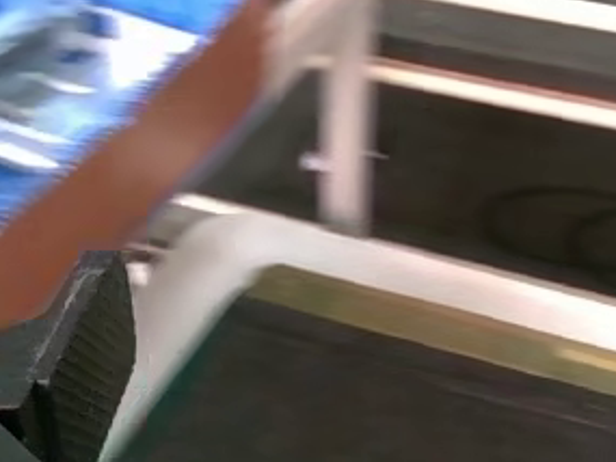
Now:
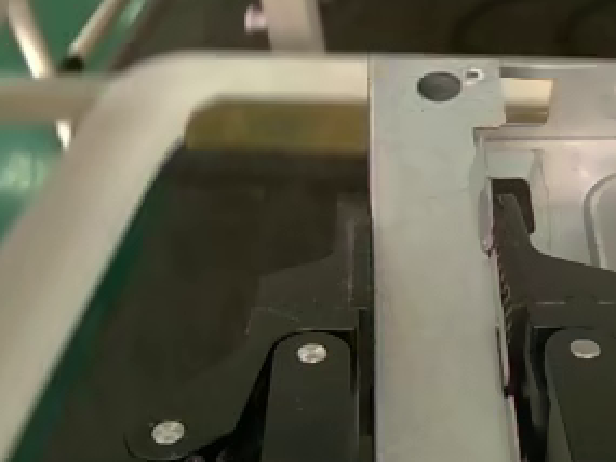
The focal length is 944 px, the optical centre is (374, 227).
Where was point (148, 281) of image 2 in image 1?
[202, 393]
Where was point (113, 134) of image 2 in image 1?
[191, 270]
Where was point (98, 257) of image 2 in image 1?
[165, 363]
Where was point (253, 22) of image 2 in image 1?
[309, 164]
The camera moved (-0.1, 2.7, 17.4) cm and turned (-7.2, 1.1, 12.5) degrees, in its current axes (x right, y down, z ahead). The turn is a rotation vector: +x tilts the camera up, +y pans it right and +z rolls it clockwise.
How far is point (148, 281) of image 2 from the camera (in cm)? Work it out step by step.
Same point in image 1: (202, 393)
Lens distortion: small
Without the rotation = (202, 393) rotated by (7.2, -1.1, -12.5) degrees = (213, 309)
Parallax in x = 213 − 148 = 65 px
Pixels from centre = 213 − 374 = -161 px
Depth = (focal length × move right − pixels from centre × move ahead) / parallax = (944 × (-0.1) − (-161) × 17.4) / 65 = (-94.4 − (-2801.4)) / 65 = 2707 / 65 = 41.6 cm
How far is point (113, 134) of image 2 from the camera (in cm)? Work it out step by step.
Same point in image 1: (191, 270)
Lens distortion: small
Without the rotation = (191, 270) rotated by (7.2, -1.1, -12.5) degrees = (173, 193)
Parallax in x = 173 − 113 = 60 px
Pixels from centre = 173 − 374 = -201 px
Depth = (focal length × move right − pixels from centre × move ahead) / parallax = (944 × (-0.1) − (-201) × 17.4) / 60 = (-94.4 − (-3497.4)) / 60 = 3403 / 60 = 56.7 cm
